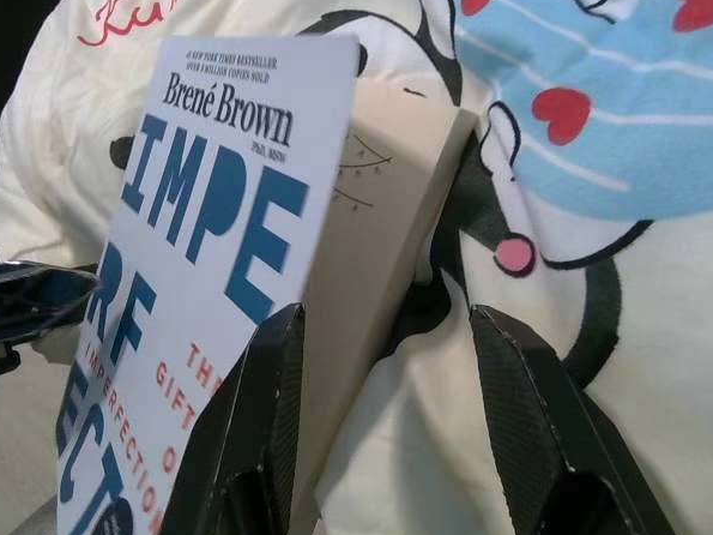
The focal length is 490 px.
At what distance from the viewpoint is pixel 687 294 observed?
0.09 meters

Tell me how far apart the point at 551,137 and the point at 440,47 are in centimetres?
5.5

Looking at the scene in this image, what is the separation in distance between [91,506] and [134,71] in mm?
233

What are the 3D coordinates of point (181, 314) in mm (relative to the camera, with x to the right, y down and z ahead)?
(-60, 17, 168)

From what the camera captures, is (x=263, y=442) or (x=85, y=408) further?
(x=85, y=408)

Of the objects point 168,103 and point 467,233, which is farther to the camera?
point 168,103

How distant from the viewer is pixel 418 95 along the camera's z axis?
149mm

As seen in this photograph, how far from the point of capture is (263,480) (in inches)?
2.73

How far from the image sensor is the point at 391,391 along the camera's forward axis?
132 mm

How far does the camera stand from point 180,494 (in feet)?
0.22

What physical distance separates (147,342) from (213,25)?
17.6cm

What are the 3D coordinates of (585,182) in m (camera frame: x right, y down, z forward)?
(0.050, -0.018, 0.108)

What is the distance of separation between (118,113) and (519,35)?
22.7 cm

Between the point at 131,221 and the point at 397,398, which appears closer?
the point at 397,398

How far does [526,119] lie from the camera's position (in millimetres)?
122

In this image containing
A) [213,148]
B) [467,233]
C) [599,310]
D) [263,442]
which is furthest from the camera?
[213,148]

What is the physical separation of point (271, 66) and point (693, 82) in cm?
10.8

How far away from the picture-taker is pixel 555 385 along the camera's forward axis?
0.08 metres

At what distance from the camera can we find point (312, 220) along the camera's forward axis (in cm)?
12.6

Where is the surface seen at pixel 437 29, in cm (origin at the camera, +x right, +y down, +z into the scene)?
(2.6, -7.5, 15.5)

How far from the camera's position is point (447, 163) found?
135 mm

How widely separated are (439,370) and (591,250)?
0.05 metres

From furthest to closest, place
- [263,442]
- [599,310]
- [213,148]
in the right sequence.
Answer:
[213,148] → [599,310] → [263,442]
